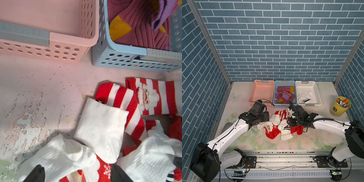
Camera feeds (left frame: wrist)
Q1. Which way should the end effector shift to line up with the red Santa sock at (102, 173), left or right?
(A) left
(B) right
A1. B

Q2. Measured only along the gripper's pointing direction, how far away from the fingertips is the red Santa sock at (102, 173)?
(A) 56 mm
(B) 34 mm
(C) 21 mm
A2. A

